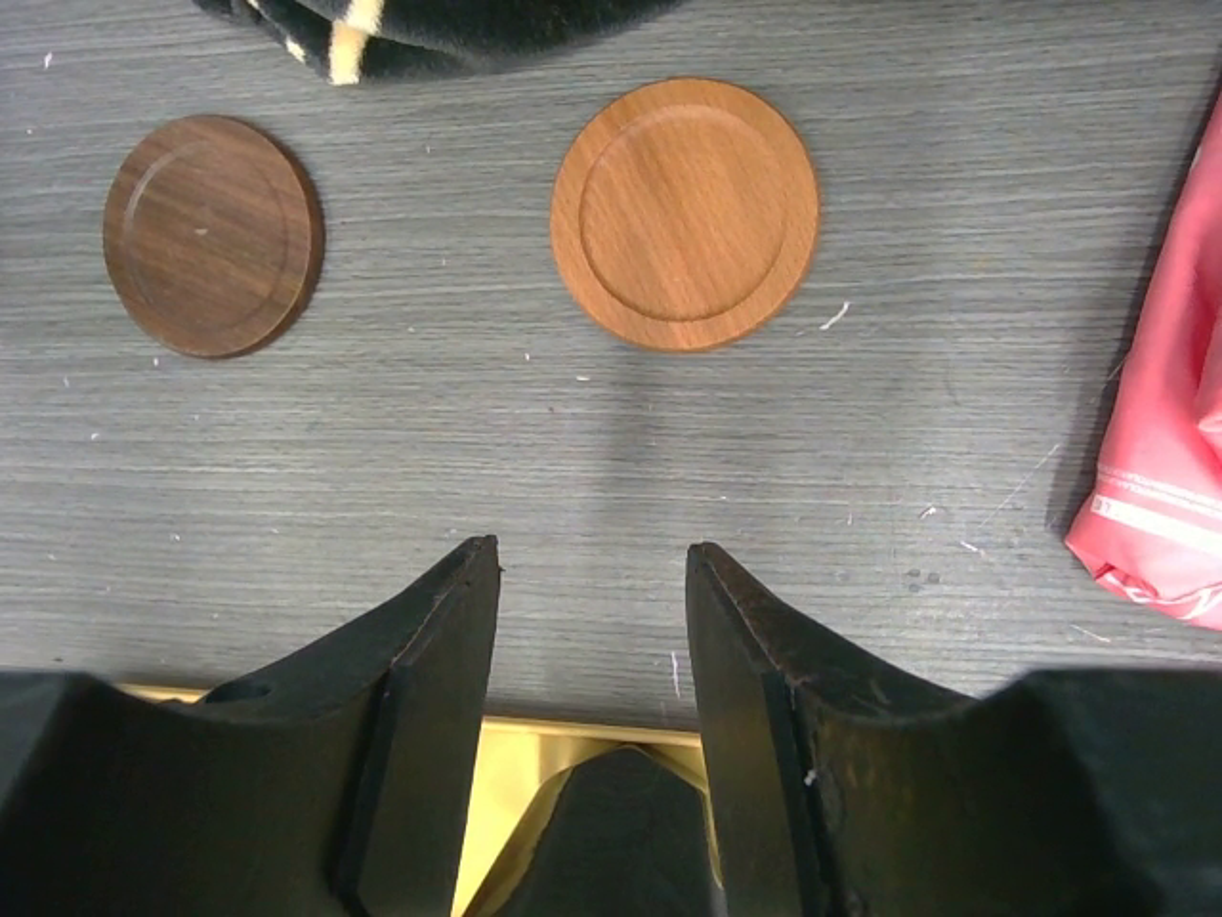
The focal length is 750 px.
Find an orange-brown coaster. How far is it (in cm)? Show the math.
Location: (684, 199)
Edge pixels: (685, 79), (685, 350)
Span in pixels = 350 − 79 = 271 px
Real span ≈ 8.8 cm
Distance from the camera = focal length × real span / span in pixels = 750 × 8.8 / 271 = 24.4 cm
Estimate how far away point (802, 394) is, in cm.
25.4
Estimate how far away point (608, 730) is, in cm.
26.7
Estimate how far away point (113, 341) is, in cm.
29.7
